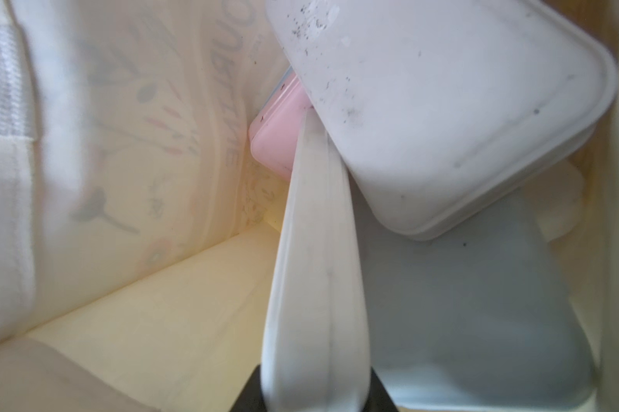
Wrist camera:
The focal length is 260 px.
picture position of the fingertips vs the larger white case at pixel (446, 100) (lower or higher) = Lower.
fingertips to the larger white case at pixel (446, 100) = 10.6 centimeters.
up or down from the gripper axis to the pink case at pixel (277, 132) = Up.
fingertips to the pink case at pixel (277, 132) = 14.6 centimeters.
